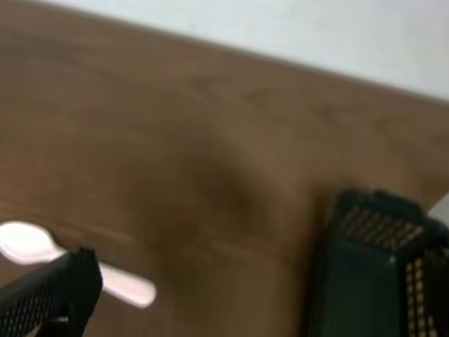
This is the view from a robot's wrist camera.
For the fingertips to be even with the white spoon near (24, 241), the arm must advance 0.185 meters.
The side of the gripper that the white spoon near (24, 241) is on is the left.
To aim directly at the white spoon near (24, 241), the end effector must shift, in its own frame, down.
